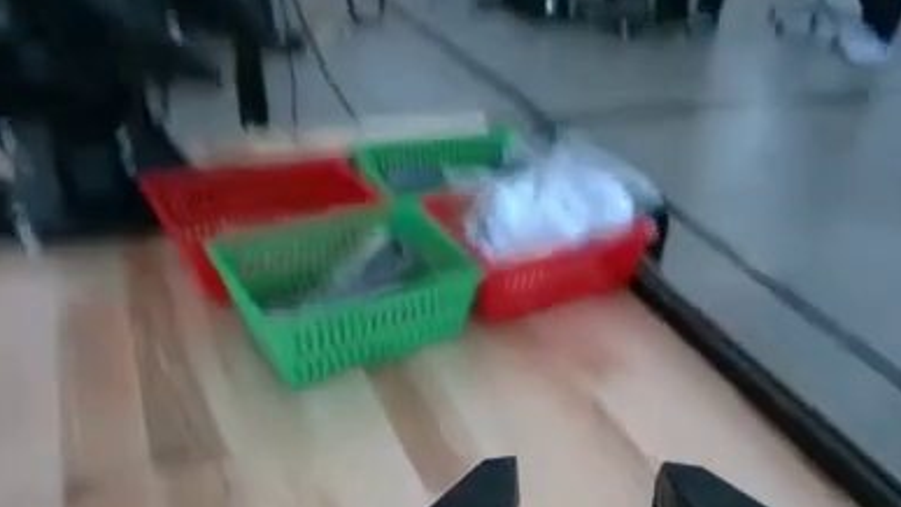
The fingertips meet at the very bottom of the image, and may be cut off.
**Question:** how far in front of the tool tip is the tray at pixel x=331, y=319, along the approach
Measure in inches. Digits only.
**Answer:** 13.2

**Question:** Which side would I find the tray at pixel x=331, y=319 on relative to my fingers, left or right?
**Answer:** left

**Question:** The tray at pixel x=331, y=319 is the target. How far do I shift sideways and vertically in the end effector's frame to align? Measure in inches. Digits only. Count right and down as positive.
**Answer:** (-4.7, 3.2)

